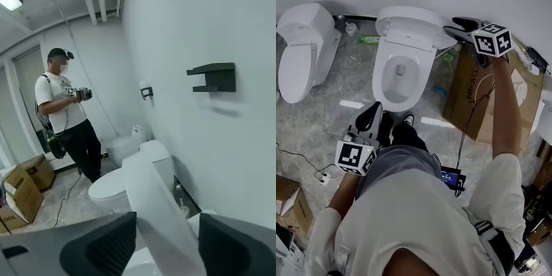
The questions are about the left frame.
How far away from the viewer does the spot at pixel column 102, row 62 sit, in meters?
About 2.252 meters from the camera.

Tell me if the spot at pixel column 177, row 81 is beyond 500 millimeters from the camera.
yes

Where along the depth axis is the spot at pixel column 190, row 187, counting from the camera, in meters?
Its depth is about 1.046 meters.

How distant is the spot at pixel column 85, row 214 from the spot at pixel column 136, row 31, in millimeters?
About 2144 millimeters, straight-line.

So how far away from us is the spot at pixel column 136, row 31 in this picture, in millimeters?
About 1311 millimeters from the camera.

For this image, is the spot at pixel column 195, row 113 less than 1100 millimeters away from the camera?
yes

